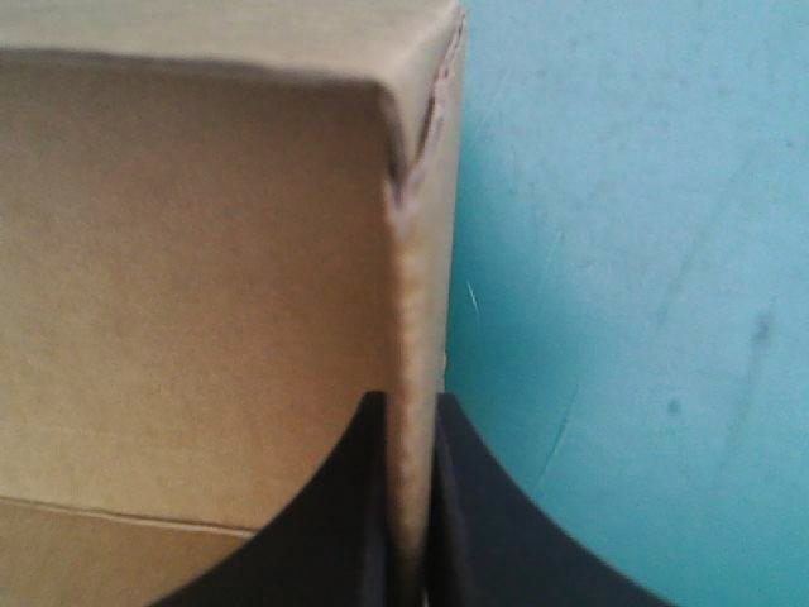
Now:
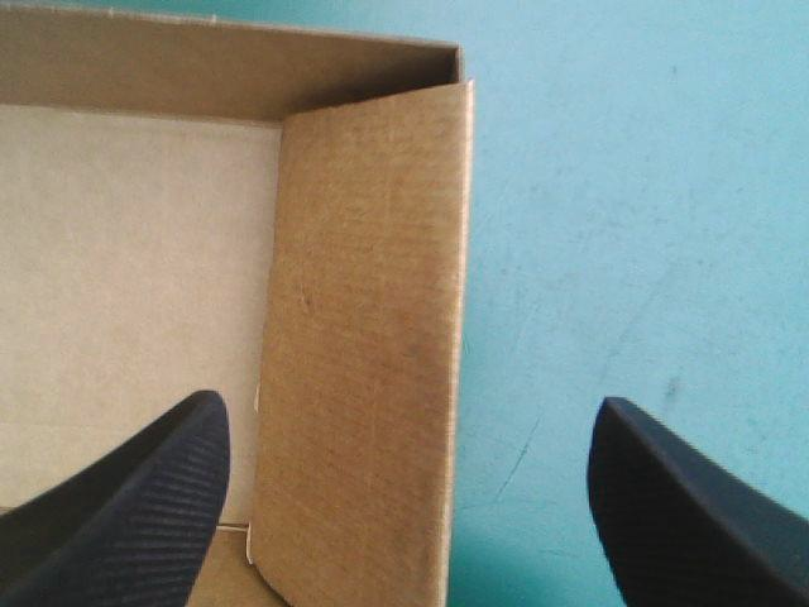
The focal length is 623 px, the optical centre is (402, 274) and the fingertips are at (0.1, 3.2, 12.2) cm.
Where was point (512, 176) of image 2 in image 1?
[511, 60]
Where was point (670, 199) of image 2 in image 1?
[737, 58]
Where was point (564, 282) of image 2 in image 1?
[596, 197]
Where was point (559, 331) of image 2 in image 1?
[595, 265]
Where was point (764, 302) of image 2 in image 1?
out of view
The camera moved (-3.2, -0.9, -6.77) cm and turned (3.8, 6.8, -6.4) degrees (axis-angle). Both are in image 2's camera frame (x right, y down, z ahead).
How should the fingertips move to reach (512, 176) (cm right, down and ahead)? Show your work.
Match in image 1: (511, 60)
Lens distortion: small
Without the rotation = (511, 60) rotated by (-3.8, -6.8, 6.4) degrees = (455, 117)
Disparity in y = 117 - 176 = -59 px
Pixels from centre = 117 - 274 = -157 px
Depth = (focal length * move down - pixels from centre * move ahead) / disparity = (623 * (-0.9) - (-157) * (-6.77)) / (-59) = (-560.7 - 1062.89) / (-59) = -1623.59 / (-59) = 27.5 cm
Right of the camera = (x - centre x) * depth / focal length = (512 - 402) * 27.5 / 623 = 4.9 cm
Down from the camera = (y - centre y) * depth / focal length = (176 - 274) * 27.5 / 623 = -4.3 cm
From the fingertips = (right, down, depth) - fingertips = (4.9, -4.3, 27.5) - (0.1, 3.2, 12.2) = (4.8, -7.5, 15.3) cm
Is that point where the fingertips would close? no
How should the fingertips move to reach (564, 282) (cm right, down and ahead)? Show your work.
Match in image 1: (596, 197)
Lens distortion: small
Without the rotation = (596, 197) rotated by (-3.8, -6.8, 6.4) degrees = (522, 258)
Disparity in x = 522 - 564 = -42 px
Pixels from centre = 522 - 402 = 120 px
Depth = (focal length * move right - pixels from centre * move ahead) / disparity = (623 * (-3.2) - 120 * (-6.77)) / (-42) = (-1993.6 - (-812.4)) / (-42) = -1181.2 / (-42) = 28.1 cm
Right of the camera = (x - centre x) * depth / focal length = (564 - 402) * 28.1 / 623 = 7.3 cm
Down from the camera = (y - centre y) * depth / focal length = (282 - 274) * 28.1 / 623 = 0.4 cm
From the fingertips = (right, down, depth) - fingertips = (7.3, 0.4, 28.1) - (0.1, 3.2, 12.2) = (7.2, -2.8, 15.9) cm
Is that point where the fingertips would close? no
